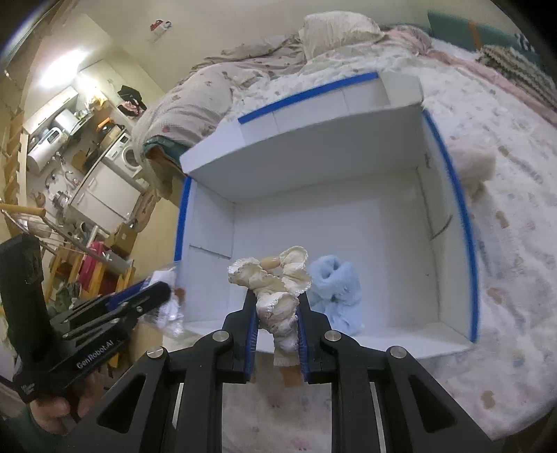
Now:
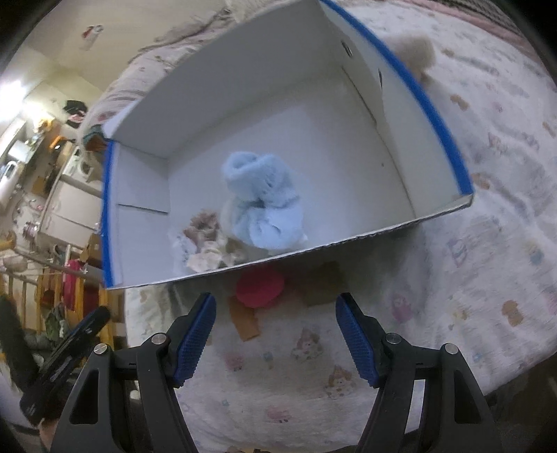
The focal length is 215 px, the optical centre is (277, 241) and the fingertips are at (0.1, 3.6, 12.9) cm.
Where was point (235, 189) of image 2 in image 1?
[320, 292]
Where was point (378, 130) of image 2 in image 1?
[432, 244]
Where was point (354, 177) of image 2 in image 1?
[404, 282]
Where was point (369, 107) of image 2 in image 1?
[430, 219]
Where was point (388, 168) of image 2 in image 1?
[430, 279]
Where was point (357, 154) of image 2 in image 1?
[411, 263]
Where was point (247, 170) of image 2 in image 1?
[333, 282]
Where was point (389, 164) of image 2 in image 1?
[432, 276]
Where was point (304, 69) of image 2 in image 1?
[384, 165]
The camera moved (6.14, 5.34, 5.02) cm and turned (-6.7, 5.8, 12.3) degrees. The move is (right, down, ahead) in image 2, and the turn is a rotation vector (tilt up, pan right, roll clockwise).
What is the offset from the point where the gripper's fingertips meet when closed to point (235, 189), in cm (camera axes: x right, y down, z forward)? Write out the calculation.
Match in image 1: (320, 292)
Lens distortion: small
With the camera's turn undone = (320, 292) rotated by (6.7, -5.8, -12.3) degrees = (304, 258)
Disparity in x = 304 - 235 = 69 px
Pixels from centre = 304 - 277 = 27 px
Depth = (focal length × move right - pixels from centre × move ahead) / disparity = (215 × 6.14 - 27 × 5.02) / 69 = (1320.1 - 135.54) / 69 = 1184.56 / 69 = 17.2 cm
Right of the camera ≈ -3.5 cm
Down from the camera ≈ -4.3 cm
From the fingertips = (right, down, depth) - fingertips = (-3.5, -4.3, 17.2) - (0.1, 3.6, 12.9) = (-3.6, -7.9, 4.3) cm
Would the fingertips close on that exact spot? no
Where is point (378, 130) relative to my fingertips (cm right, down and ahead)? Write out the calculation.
Match in image 1: (432, 244)
Lens distortion: too large to triangulate
Depth by eye ≈ 18.5 cm
Right of the camera ≈ 10.7 cm
Down from the camera ≈ -11.7 cm
From the fingertips = (right, down, depth) - fingertips = (10.7, -11.7, 18.5) - (0.1, 3.6, 12.9) = (10.6, -15.3, 5.6) cm
Would the fingertips close on that exact spot? no
